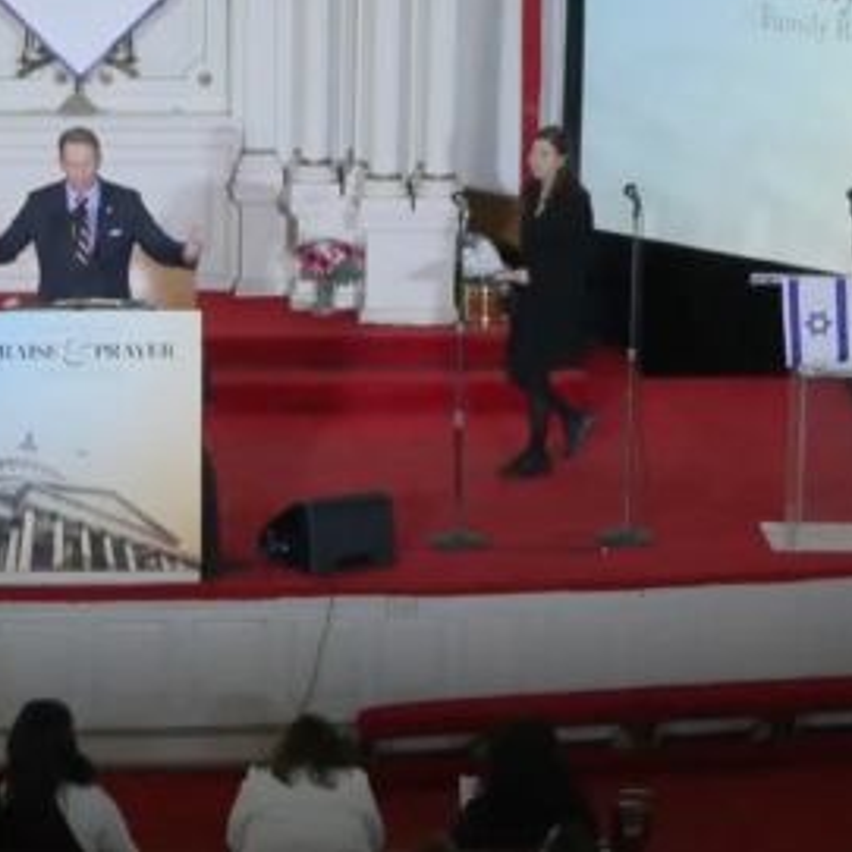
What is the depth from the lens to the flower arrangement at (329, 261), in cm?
1820.3
